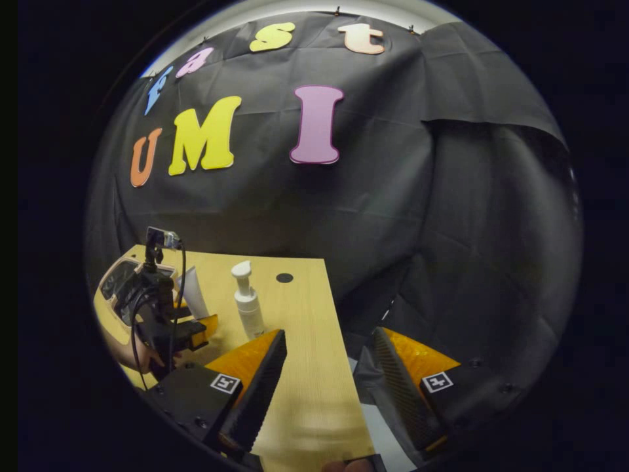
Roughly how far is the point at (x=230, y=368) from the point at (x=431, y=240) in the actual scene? ~77.0 cm
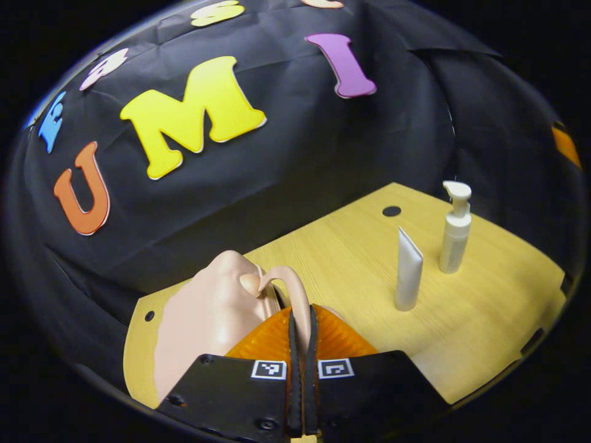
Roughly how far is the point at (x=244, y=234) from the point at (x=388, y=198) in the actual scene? ~43.9 cm
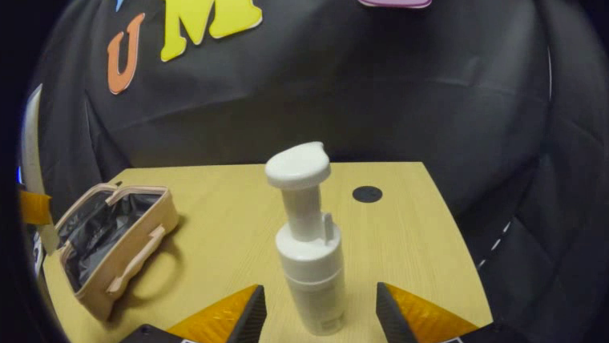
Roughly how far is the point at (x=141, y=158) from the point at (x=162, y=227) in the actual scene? ~55.1 cm
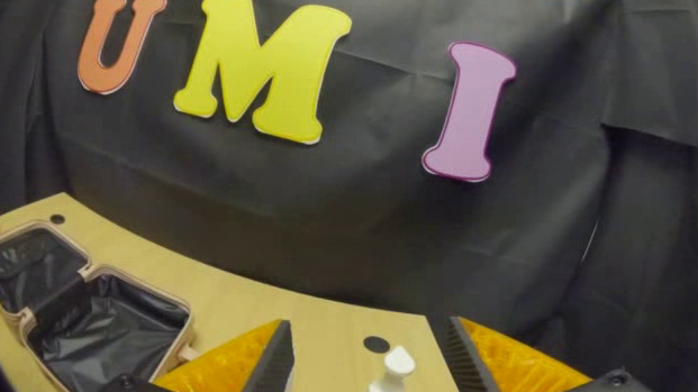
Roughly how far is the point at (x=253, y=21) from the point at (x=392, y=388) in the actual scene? ~75.5 cm
